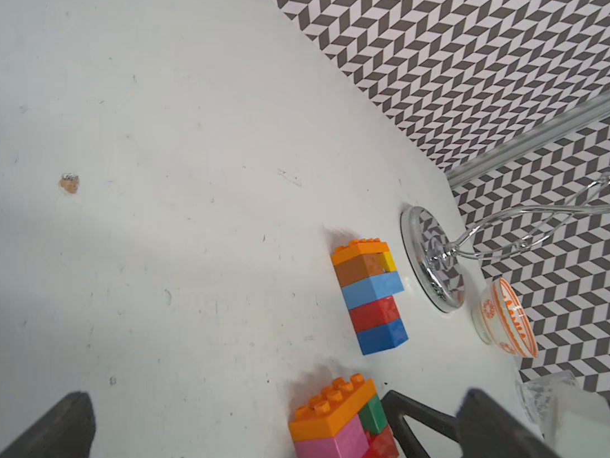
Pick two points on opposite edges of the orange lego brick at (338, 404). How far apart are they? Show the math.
Actual size ≈ 6.7 cm
Edges: (293, 440), (369, 380)
Size in pixels = √((369 − 293)² + (440 − 380)²) = 97 px
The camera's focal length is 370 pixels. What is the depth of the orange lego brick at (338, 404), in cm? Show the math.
Depth = focal length × actual size / size in pixels = 370 × 6.7 / 97 = 25.6 cm
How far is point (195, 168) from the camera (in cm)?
27.4
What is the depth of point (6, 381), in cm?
14.6
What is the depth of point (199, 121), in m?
0.300
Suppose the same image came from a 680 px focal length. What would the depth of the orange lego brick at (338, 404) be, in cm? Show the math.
Depth = focal length × actual size / size in pixels = 680 × 6.7 / 97 = 47.0 cm
